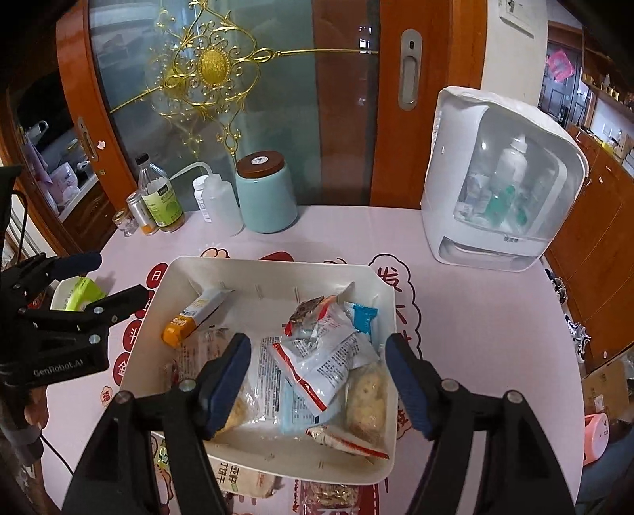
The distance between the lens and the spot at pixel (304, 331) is 10.7 in.
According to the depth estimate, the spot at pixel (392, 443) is 6.6 in from the camera.
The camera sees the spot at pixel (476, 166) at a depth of 9.6 in.
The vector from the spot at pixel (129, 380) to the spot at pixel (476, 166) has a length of 20.4 in.
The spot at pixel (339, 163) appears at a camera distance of 18.6 in.
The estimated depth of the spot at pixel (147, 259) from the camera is 17.4 in.
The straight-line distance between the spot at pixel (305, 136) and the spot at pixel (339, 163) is 3.6 in.
